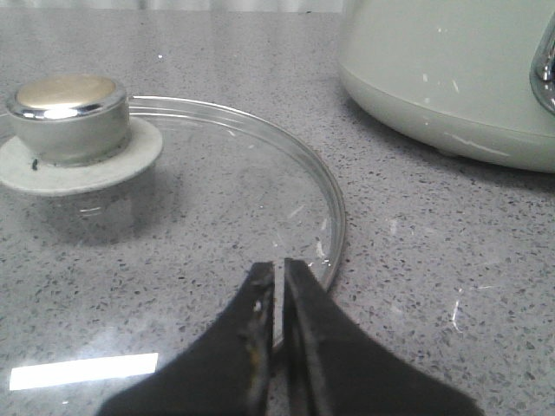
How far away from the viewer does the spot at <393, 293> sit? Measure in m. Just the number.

0.182

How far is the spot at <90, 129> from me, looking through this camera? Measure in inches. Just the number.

7.0

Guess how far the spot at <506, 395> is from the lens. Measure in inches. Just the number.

5.8

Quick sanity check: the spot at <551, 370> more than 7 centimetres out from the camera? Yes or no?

yes

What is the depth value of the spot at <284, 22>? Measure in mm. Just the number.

584

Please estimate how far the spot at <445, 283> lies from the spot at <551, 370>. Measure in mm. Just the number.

48

